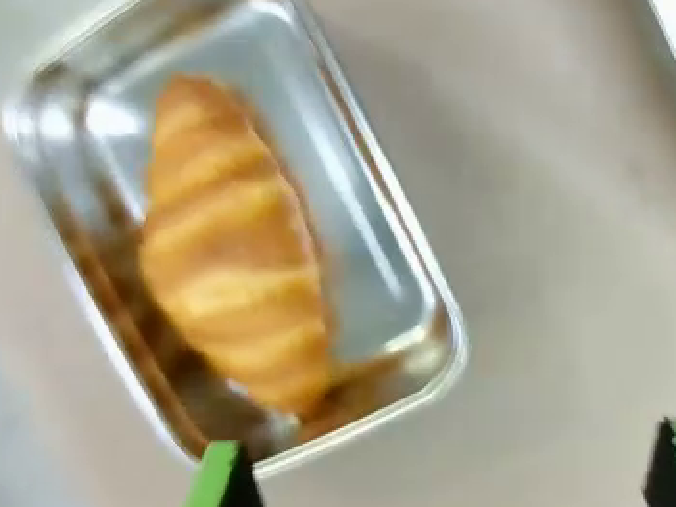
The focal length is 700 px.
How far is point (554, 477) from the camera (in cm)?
31.5
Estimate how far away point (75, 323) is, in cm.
31.4
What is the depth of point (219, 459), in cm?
12.7
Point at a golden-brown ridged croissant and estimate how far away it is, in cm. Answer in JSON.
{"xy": [229, 246], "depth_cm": 25.1}
